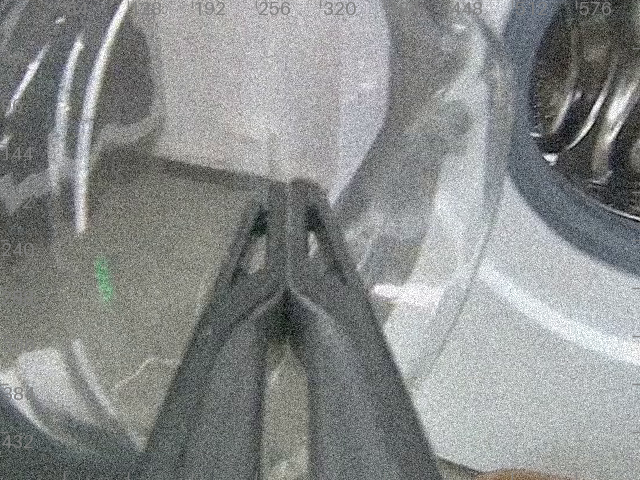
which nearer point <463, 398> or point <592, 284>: point <592, 284>
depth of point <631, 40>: 28.1 inches
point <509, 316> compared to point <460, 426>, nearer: point <509, 316>
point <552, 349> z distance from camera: 22.2 inches
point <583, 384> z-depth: 22.5 inches
